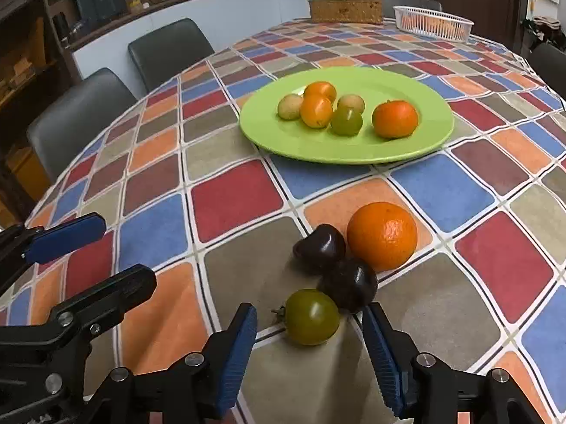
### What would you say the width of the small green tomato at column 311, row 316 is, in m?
0.027 meters

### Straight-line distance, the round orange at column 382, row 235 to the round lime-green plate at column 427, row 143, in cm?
11.4 centimeters

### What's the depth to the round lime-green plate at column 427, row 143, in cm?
19.1 centimeters

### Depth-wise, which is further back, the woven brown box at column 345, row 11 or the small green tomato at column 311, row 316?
The woven brown box

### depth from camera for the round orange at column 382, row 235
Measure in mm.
130 millimeters

